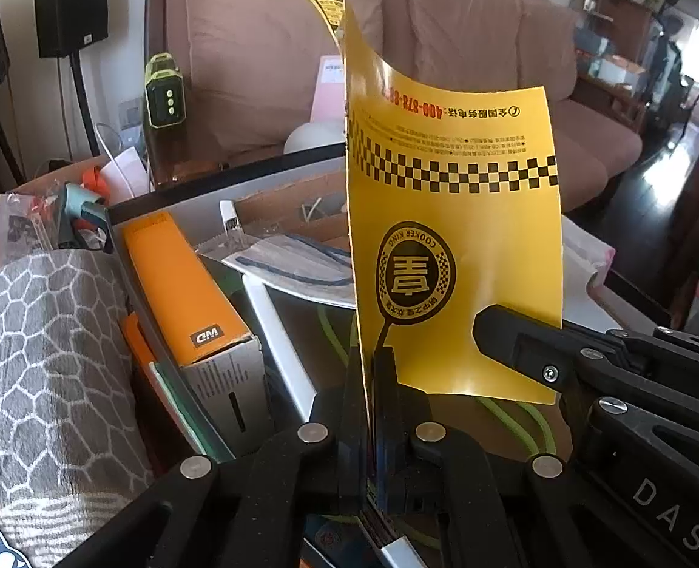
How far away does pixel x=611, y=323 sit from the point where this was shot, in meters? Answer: 0.181 meters
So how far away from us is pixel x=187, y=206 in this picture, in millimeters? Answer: 255 millimeters
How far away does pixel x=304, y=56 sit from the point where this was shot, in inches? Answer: 29.3 inches
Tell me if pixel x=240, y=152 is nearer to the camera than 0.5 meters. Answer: nope
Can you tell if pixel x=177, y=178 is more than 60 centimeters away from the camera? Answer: nope
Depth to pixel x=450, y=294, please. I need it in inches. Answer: 5.4 inches
